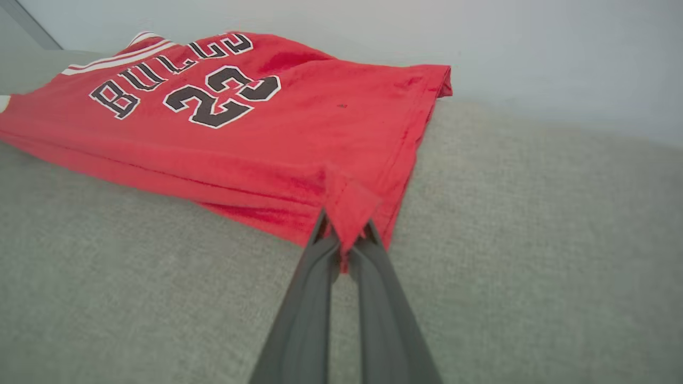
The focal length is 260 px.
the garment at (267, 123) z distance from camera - 0.231 m
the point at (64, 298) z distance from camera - 0.148 m
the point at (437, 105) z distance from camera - 0.259 m
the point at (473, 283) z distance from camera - 0.152 m
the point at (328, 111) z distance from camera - 0.242 m
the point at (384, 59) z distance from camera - 0.359 m
